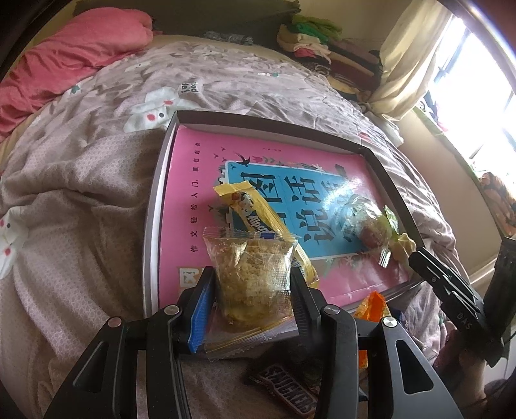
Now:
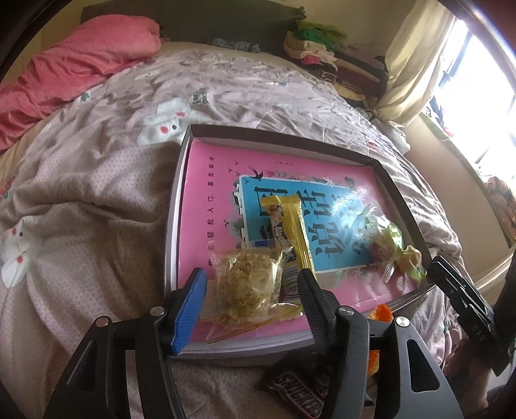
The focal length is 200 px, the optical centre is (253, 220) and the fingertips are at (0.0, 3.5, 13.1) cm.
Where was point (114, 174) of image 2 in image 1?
[98, 161]
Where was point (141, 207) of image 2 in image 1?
[123, 192]
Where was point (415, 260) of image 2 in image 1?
[409, 249]
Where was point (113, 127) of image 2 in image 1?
[100, 117]
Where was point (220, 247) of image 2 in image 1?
[204, 232]
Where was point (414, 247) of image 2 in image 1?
[408, 236]
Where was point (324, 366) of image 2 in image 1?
[312, 359]
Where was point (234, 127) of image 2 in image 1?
[222, 113]
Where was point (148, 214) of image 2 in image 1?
[130, 199]
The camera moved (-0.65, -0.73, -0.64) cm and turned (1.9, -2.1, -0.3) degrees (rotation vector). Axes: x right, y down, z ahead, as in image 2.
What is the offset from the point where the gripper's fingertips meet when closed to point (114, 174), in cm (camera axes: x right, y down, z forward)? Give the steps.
Same point in image 1: (98, 161)
Lens distortion: too large to triangulate
Depth by eye ≈ 14.2 cm
Right of the camera ≈ -12.3 cm
Down from the camera ≈ -4.1 cm
From the fingertips = (right, down, depth) - fingertips = (-12.3, -4.1, 14.2) - (0.0, 3.5, 13.1) = (-12.3, -7.6, 1.1) cm
Is that point where the fingertips would close? no
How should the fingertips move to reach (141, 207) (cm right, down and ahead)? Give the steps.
Same point in image 1: (123, 192)
Lens distortion: too large to triangulate
Depth by eye ≈ 13.7 cm
Right of the camera ≈ -8.7 cm
Down from the camera ≈ -1.0 cm
From the fingertips = (right, down, depth) - fingertips = (-8.7, -1.0, 13.7) - (0.0, 3.5, 13.1) = (-8.7, -4.5, 0.6) cm
Is that point where the fingertips would close? no
